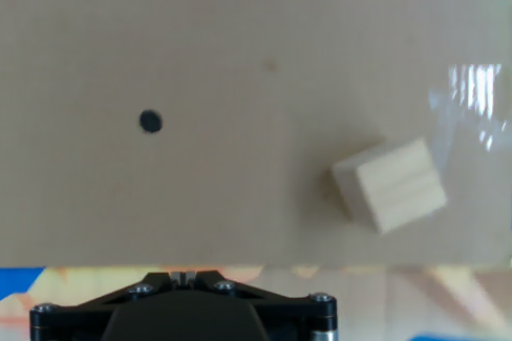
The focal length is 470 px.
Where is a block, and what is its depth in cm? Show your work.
Location: (386, 177)
Opposite edges: (346, 204), (433, 167)
Apparent size = √((433 − 346)² + (204 − 167)²) = 95 px
Physical size ≈ 7.9 cm
Distance = focal length × physical size / apparent size = 470 × 7.9 / 95 = 39.1 cm
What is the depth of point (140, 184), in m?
0.44
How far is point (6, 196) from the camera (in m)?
0.44
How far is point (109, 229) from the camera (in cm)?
44.1
